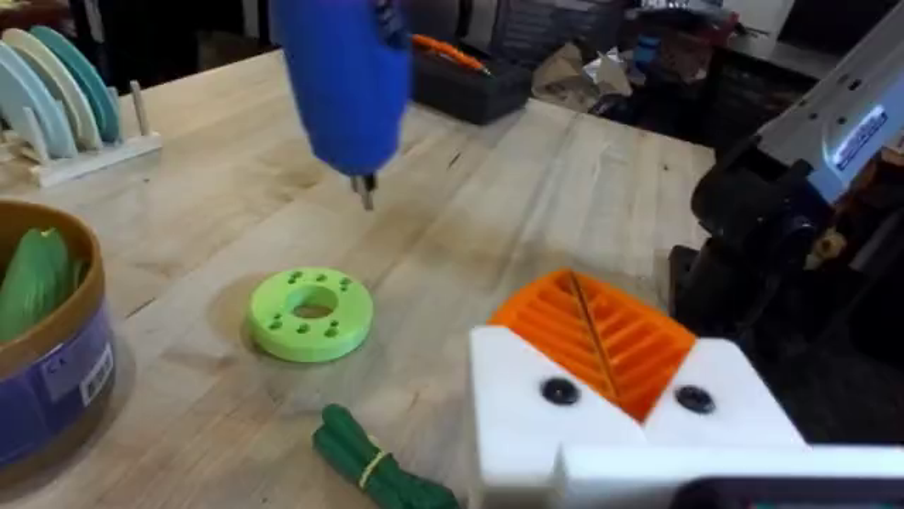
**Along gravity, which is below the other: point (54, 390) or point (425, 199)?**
point (425, 199)

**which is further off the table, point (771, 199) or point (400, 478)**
point (771, 199)

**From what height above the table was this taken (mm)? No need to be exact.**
285 millimetres

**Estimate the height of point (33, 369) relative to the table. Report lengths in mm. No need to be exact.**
82 millimetres

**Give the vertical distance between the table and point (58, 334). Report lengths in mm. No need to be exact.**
92 millimetres

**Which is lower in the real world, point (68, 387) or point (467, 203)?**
point (467, 203)

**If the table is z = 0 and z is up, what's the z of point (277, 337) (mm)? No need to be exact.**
20 millimetres

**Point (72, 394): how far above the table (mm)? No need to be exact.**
52 millimetres

